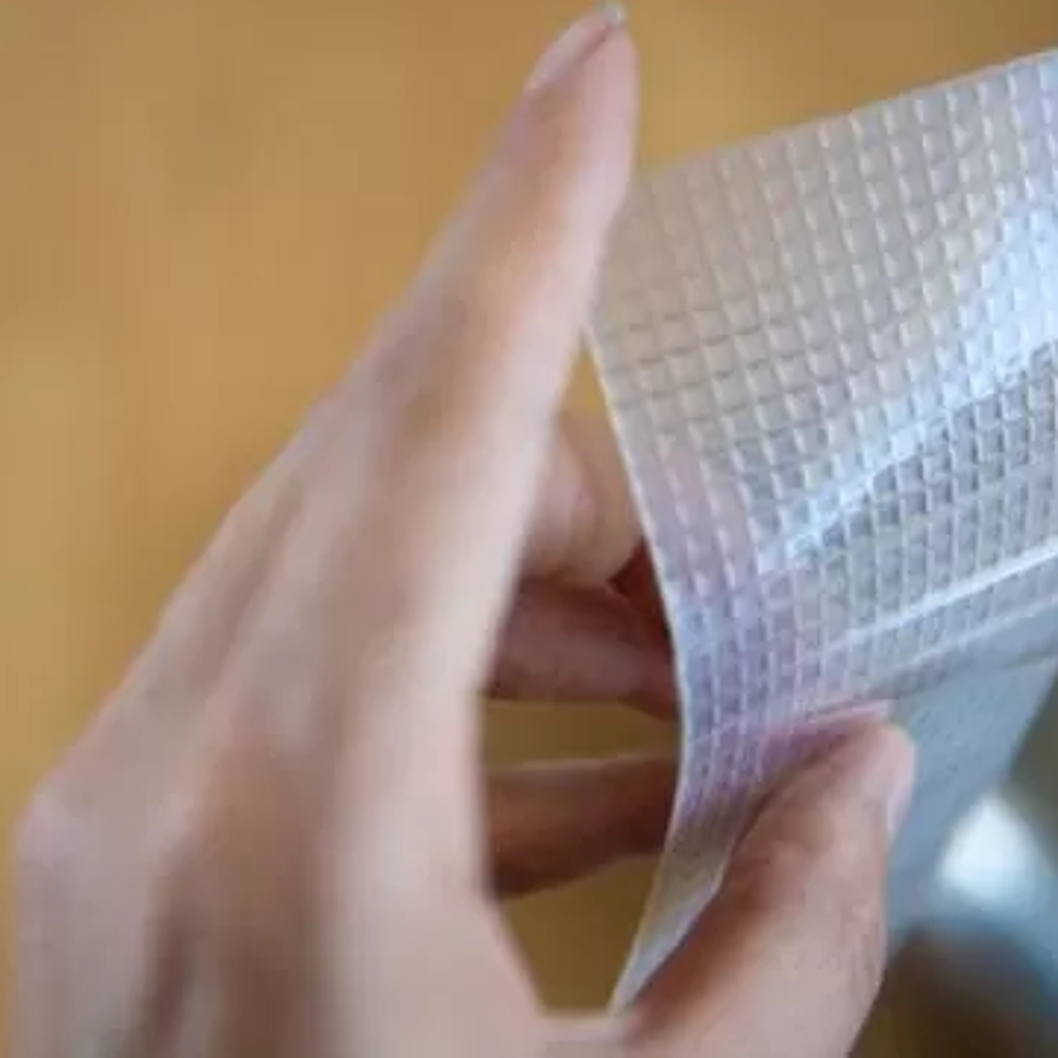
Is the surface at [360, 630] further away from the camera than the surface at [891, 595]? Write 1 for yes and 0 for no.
0
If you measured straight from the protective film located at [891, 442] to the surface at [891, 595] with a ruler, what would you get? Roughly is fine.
2 centimetres
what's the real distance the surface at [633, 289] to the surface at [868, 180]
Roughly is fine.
3 centimetres
